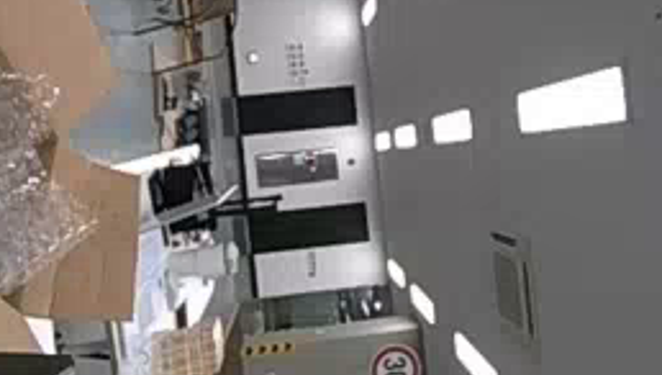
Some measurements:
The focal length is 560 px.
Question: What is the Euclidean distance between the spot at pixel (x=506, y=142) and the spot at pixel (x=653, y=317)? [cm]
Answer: Somewhere around 185.2 cm.

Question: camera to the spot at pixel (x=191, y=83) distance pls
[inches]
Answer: Close to 212.8 in.

